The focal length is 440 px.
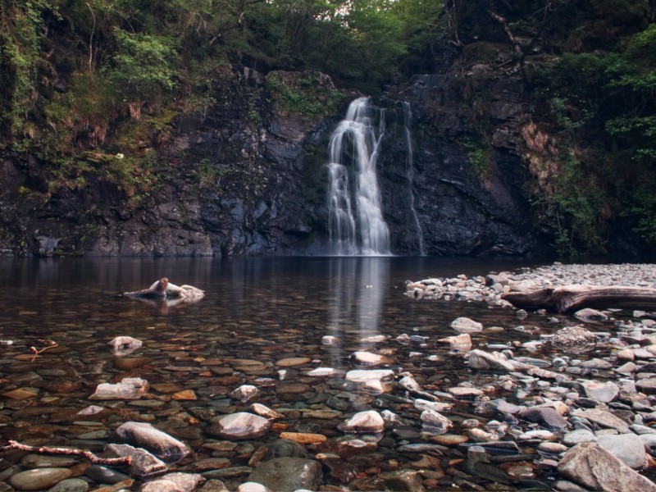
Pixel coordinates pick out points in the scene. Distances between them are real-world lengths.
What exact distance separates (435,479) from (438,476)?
30 millimetres

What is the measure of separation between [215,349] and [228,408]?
56.7 inches

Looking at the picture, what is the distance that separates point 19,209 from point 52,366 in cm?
1638

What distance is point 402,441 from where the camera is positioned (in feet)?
7.28

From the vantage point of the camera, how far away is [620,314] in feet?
19.4

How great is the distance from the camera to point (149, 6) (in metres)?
22.5

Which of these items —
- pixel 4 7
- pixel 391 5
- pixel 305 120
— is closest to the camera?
pixel 4 7

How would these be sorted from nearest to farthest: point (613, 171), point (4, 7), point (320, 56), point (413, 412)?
point (413, 412), point (4, 7), point (613, 171), point (320, 56)

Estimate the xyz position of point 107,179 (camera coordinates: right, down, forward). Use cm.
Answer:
(-924, -276, 1859)

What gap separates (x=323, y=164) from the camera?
22.8 meters

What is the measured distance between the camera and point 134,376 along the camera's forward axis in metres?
3.13

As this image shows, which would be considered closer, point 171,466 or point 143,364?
point 171,466

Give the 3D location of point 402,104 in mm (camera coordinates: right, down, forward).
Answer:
(4048, -7715, 24266)

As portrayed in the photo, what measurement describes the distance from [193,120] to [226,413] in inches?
852

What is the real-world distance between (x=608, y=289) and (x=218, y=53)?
23.6 meters

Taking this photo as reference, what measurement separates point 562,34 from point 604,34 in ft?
6.70

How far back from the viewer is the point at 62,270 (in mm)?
11562

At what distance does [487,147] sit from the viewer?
2250 cm

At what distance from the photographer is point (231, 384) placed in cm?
303

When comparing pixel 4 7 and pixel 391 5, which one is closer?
pixel 4 7

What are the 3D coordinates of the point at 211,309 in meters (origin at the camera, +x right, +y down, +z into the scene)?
(-1.63, 0.88, 6.20)

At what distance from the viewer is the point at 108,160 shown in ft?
61.7

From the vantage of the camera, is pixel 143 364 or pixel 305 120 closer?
pixel 143 364
